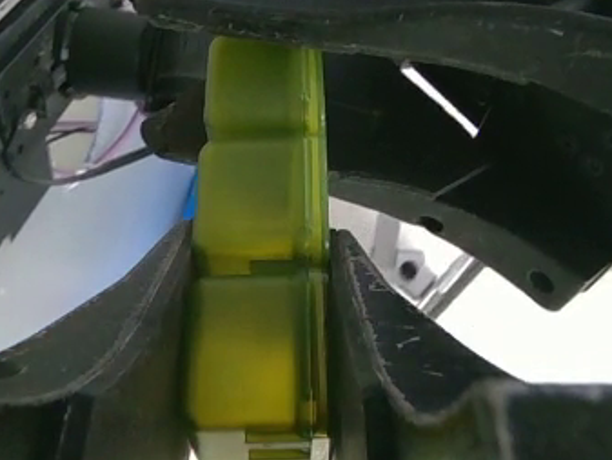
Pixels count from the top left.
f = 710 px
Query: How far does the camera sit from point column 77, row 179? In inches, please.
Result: 21.2 in
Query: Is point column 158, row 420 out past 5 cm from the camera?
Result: yep
